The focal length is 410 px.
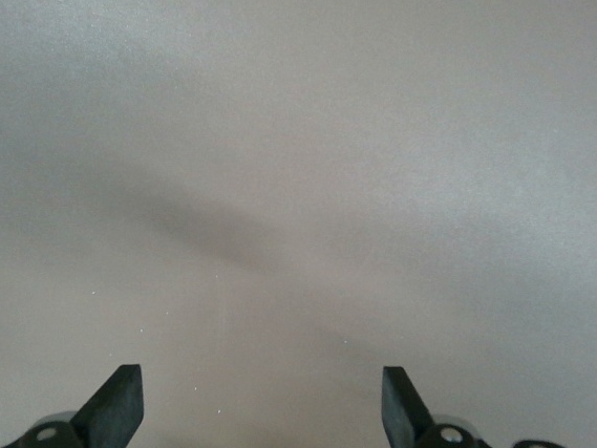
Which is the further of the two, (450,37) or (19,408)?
(19,408)

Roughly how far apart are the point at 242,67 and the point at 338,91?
6.0 centimetres

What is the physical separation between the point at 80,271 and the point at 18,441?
7.58 inches

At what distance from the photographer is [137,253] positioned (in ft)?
0.892

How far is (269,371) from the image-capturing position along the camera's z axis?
29.5 centimetres

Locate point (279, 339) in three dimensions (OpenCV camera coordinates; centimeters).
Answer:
(-1.4, 8.3, 28.9)

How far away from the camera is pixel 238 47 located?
247mm

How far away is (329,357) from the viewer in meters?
0.294

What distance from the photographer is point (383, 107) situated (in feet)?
0.843

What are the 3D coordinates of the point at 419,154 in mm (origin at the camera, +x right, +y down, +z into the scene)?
(77, -44, 264)

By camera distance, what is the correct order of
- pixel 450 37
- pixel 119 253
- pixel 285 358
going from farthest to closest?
pixel 285 358 → pixel 119 253 → pixel 450 37

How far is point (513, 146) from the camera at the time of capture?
0.870 feet

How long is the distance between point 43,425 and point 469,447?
4.30 inches

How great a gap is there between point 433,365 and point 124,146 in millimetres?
264

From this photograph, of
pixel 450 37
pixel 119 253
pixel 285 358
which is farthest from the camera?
pixel 285 358

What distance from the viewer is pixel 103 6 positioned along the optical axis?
0.239m

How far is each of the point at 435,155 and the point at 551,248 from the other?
0.346 ft

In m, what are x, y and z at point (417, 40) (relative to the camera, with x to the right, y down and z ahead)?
(0.072, -0.111, 0.249)

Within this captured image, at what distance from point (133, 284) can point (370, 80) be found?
0.207 meters

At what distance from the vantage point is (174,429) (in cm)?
30.3

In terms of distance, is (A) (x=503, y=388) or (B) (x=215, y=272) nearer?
(B) (x=215, y=272)

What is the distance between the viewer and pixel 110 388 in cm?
12.6
